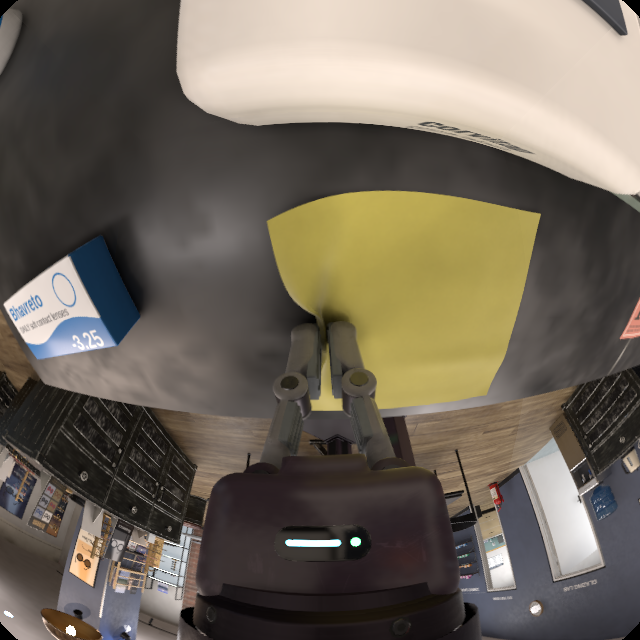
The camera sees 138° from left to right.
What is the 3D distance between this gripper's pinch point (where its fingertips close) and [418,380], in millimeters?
69

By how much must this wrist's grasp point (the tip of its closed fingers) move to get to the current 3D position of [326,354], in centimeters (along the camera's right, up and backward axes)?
(0.1, -0.3, -0.7)

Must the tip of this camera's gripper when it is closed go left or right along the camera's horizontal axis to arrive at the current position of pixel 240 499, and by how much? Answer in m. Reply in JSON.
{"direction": "left", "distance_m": 0.020}

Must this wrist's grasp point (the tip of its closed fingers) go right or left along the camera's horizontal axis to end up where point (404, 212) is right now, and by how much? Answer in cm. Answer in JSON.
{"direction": "right", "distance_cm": 3.1}

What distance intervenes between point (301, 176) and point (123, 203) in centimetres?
8.1

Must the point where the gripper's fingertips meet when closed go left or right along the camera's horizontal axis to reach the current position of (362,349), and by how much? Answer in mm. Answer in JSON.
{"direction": "right", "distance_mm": 20}

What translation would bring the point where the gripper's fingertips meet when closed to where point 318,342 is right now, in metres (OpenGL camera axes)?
(-0.003, 0.004, 0.004)

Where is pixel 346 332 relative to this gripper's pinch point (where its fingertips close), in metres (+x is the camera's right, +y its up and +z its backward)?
(0.009, 0.008, 0.004)

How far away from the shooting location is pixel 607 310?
0.396ft

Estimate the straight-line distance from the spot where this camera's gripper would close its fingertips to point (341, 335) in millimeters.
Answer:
12

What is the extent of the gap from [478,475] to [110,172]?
13.352 feet

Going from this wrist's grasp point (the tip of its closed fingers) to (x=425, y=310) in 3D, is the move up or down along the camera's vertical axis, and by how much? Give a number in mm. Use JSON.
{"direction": "up", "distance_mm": 18}

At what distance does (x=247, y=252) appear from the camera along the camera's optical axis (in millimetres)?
105

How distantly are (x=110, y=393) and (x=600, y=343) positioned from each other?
42.8 cm

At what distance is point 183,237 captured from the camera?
0.327ft

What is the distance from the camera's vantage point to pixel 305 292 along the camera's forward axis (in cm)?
10.6

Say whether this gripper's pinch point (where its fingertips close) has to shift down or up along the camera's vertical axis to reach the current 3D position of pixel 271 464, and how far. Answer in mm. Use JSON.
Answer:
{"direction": "down", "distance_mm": 28}

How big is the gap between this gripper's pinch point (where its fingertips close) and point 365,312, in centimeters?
2.6

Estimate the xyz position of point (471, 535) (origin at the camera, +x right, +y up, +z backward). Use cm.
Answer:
(305.8, -435.0, -346.9)

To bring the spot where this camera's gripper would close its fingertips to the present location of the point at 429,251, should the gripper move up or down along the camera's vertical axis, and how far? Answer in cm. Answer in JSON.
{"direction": "up", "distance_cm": 4.3}
